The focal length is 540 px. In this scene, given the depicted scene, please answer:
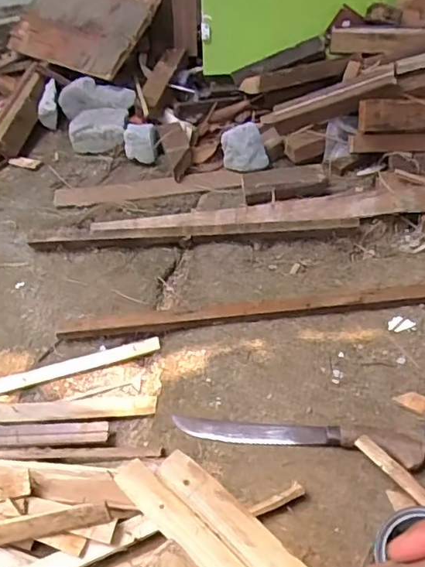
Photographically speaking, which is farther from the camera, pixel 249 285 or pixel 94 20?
pixel 94 20

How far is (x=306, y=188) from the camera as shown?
3.698ft

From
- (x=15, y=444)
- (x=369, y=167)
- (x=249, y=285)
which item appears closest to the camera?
(x=15, y=444)

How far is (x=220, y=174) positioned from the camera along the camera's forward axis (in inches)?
47.69

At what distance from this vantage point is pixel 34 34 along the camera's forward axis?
1406mm

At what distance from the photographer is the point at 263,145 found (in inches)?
45.32

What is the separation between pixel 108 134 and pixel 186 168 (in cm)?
20.8

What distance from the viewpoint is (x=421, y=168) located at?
3.697 feet

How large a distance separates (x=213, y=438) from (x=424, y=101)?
32.16 inches

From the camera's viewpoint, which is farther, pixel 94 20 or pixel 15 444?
pixel 94 20

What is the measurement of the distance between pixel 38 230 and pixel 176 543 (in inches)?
32.21

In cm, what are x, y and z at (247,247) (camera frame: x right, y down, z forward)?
(7.0, -7.0, 107.6)

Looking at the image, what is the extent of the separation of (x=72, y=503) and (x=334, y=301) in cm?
52.0

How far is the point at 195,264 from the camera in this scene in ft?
3.449

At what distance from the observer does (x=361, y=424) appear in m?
0.782

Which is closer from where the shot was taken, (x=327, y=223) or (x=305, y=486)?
(x=305, y=486)

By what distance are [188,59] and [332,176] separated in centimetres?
53.7

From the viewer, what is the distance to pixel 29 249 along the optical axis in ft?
3.601

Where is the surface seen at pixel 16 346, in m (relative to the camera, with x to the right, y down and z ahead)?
(-0.344, 0.111, 0.956)

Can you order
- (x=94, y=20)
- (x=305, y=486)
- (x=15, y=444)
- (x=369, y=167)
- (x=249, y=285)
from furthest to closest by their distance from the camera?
(x=94, y=20) > (x=369, y=167) > (x=249, y=285) > (x=15, y=444) > (x=305, y=486)

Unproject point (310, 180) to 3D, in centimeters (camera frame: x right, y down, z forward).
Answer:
(20.2, -21.1, 112.3)

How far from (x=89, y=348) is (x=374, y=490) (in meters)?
0.515

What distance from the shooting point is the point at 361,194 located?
109.6cm
